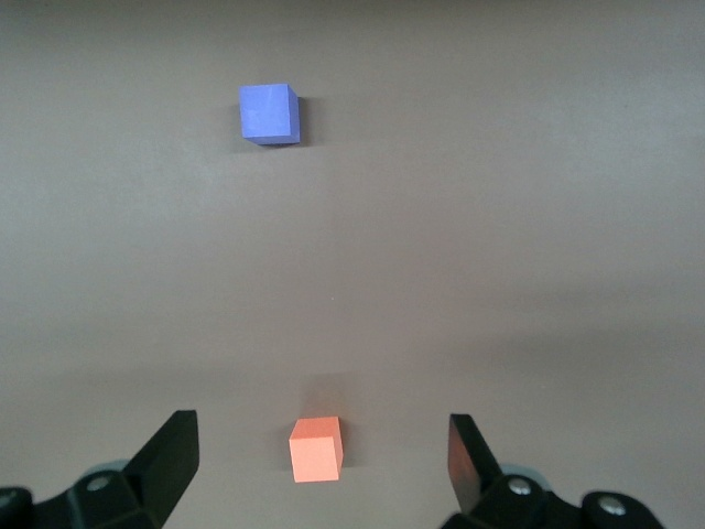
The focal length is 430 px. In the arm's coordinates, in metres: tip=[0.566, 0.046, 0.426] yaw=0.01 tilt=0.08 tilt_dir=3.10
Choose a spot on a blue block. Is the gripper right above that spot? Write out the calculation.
Blue block: pixel (268, 105)
Going straight down, the gripper lands at: (368, 274)
Offset right in the picture ≈ -0.115 m
Offset up in the picture ≈ 0.212 m
Picture right, in the arm's axes = (cos(yaw), sin(yaw)) = (cos(0.01), sin(0.01)) = (1.000, 0.010)
Picture up, in the arm's axes = (-sin(yaw), cos(yaw)) = (-0.010, 1.000)
Move = offset right × picture right + offset up × picture up = -0.115 × (1.000, 0.010) + 0.212 × (-0.010, 1.000) = (-0.117, 0.211) m
Goal = tip + move = (0.566, 0.046) + (-0.117, 0.211) = (0.449, 0.257) m
Length of the move = √((-0.117)² + 0.211²) = 0.241 m
Lined up (within 0.02 m)? 0.241 ≥ 0.02, so no
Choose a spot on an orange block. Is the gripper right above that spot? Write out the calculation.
Orange block: pixel (314, 441)
Going straight down, the gripper lands at: (368, 274)
Offset right in the picture ≈ -0.071 m
Offset up in the picture ≈ -0.217 m
Picture right, in the arm's axes = (cos(yaw), sin(yaw)) = (cos(0.01), sin(0.01)) = (1.000, 0.010)
Picture up, in the arm's axes = (-sin(yaw), cos(yaw)) = (-0.010, 1.000)
Move = offset right × picture right + offset up × picture up = -0.071 × (1.000, 0.010) + (-0.217) × (-0.010, 1.000) = (-0.069, -0.218) m
Goal = tip + move = (0.566, 0.046) + (-0.069, -0.218) = (0.497, -0.172) m
Length of the move = √((-0.069)² + (-0.218)²) = 0.229 m
Lined up (within 0.02 m)? 0.229 ≥ 0.02, so no
